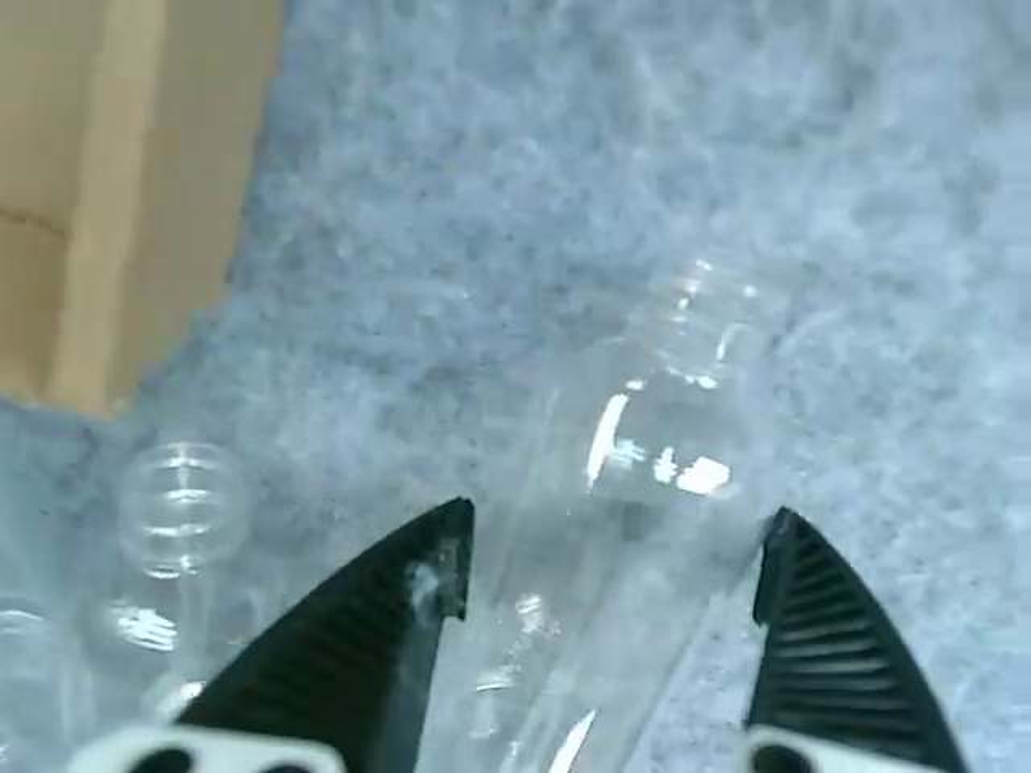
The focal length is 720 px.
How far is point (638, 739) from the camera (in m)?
0.171
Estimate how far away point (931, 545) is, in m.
0.141
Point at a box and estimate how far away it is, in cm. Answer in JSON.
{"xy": [131, 97], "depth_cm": 7.0}
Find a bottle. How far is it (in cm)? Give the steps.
Position in the image: (641, 506)
Endpoints: (518, 489), (725, 595)
Apparent size = √((725 - 518)² + (595 - 489)²) = 233 px
Physical size ≈ 4.9 cm
Depth = focal length · physical size / apparent size = 720 · 4.9 / 233 = 15.1 cm
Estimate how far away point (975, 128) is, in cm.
10.6
